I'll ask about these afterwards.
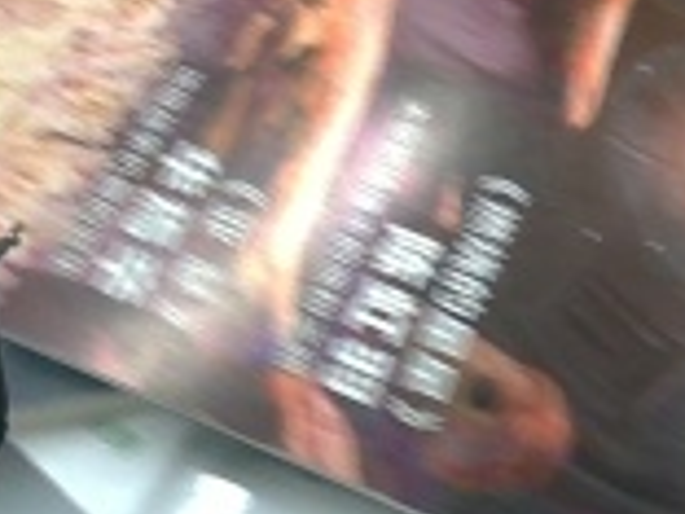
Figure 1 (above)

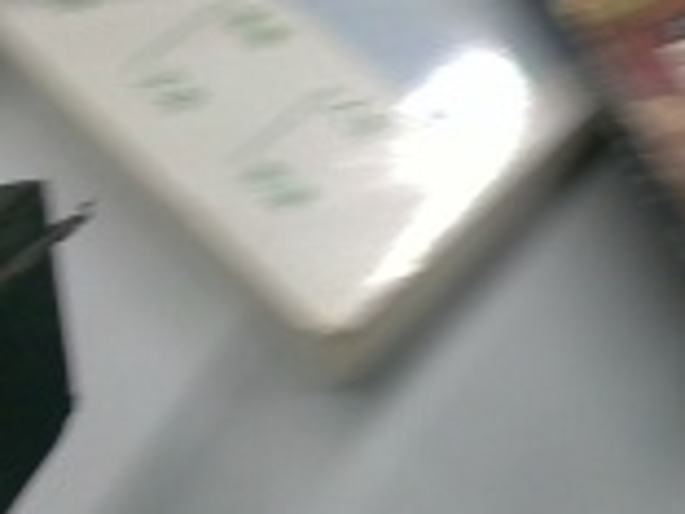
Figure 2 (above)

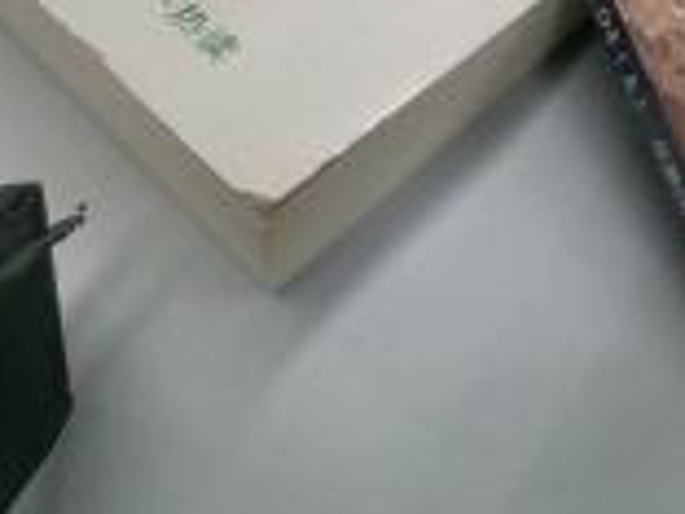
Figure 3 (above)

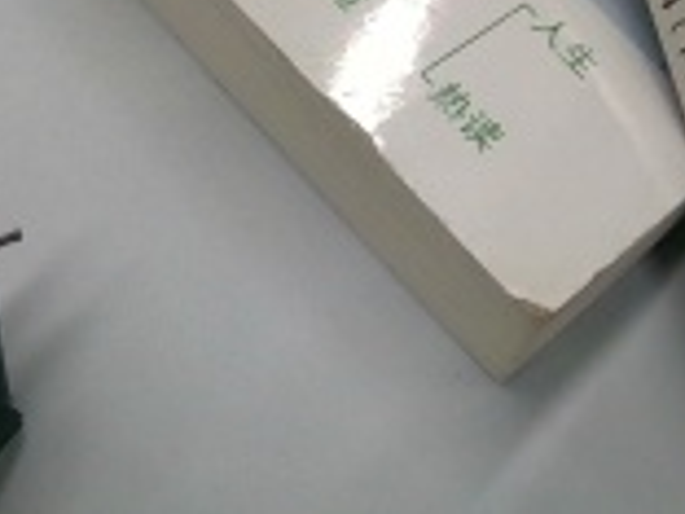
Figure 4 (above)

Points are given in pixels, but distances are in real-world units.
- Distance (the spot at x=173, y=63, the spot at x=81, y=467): 4.8 centimetres
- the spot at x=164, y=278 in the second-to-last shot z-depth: 10.8 centimetres
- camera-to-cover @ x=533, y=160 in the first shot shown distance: 13.8 centimetres
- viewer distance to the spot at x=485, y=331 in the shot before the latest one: 10.6 centimetres
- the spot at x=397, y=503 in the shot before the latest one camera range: 9.9 centimetres
